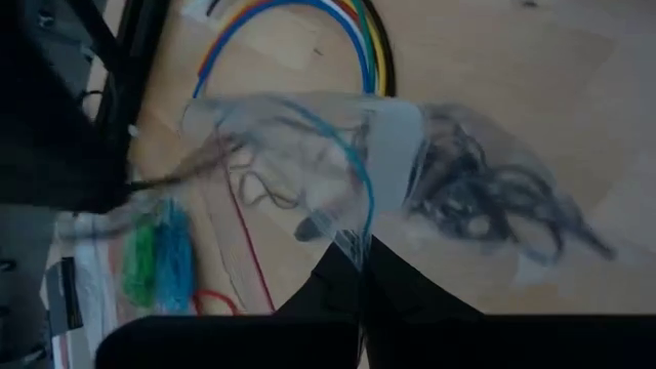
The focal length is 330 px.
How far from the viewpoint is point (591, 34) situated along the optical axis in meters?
0.176

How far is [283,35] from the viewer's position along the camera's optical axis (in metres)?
0.302

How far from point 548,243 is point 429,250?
0.069 meters

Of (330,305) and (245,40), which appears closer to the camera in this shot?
(330,305)

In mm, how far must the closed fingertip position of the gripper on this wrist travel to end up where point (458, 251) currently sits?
129

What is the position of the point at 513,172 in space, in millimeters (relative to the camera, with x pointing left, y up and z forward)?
(-109, 9, 196)

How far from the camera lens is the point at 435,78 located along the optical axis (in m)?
0.224

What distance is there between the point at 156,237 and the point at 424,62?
1.067ft

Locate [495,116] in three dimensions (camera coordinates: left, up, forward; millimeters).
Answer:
(-101, 44, 202)

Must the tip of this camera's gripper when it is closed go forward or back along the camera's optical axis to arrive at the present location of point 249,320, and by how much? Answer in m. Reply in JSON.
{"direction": "back", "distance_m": 0.074}

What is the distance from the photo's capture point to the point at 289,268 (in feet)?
0.966

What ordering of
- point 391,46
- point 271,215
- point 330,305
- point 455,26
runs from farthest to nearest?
point 271,215
point 391,46
point 455,26
point 330,305

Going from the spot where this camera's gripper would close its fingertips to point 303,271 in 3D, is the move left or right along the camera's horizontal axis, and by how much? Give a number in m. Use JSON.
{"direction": "left", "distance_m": 0.033}

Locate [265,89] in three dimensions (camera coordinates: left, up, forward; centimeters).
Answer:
(6.1, 9.3, 31.4)

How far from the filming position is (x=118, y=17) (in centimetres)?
47.2

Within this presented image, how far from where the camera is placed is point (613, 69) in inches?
6.73

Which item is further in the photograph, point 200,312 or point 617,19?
point 200,312

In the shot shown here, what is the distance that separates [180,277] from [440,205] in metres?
0.279

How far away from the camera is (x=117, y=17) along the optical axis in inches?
18.72

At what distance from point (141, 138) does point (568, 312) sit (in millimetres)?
489

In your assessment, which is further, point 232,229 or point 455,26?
point 232,229

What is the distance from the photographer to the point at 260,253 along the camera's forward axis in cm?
31.5

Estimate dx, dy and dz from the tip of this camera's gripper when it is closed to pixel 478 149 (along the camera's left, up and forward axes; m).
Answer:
(-0.083, 0.043, 0.098)

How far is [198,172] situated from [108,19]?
1.087ft

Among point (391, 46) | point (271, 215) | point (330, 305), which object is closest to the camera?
point (330, 305)

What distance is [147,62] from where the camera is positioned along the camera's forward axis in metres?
0.429

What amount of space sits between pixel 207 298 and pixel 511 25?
14.36 inches
